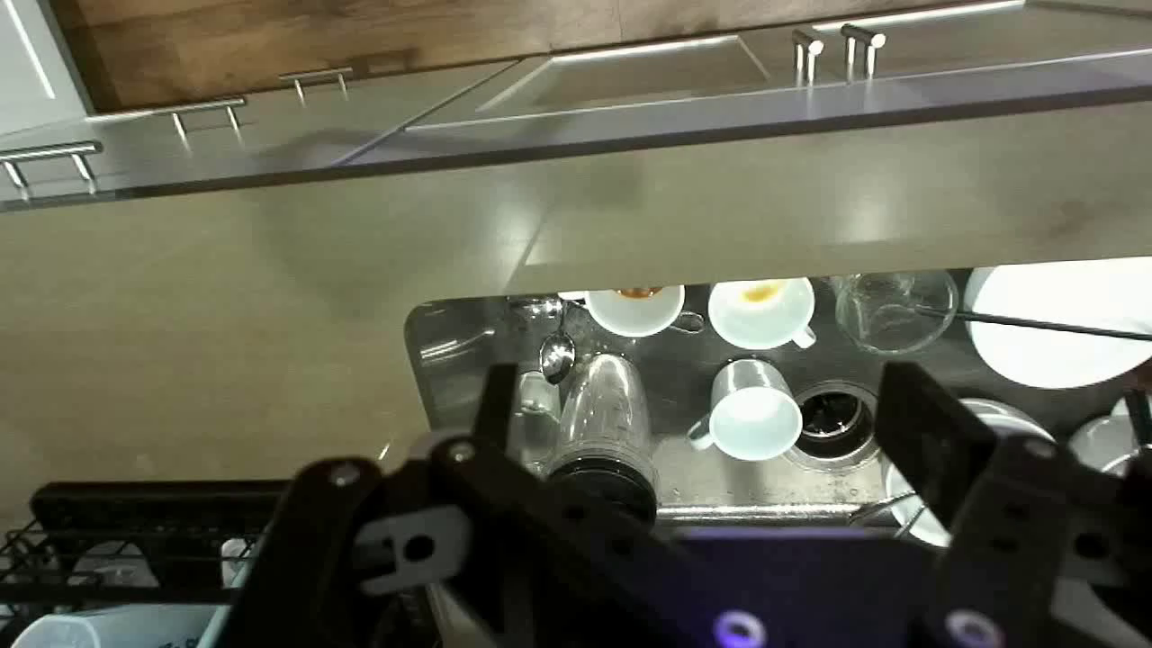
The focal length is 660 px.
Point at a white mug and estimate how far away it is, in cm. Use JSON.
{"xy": [750, 426], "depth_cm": 66.0}
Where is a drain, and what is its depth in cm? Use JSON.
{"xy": [833, 446], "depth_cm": 74.2}
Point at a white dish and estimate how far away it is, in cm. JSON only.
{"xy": [1090, 293], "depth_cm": 53.8}
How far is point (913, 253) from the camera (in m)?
0.418
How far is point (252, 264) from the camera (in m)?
0.487
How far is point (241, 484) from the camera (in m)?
0.595
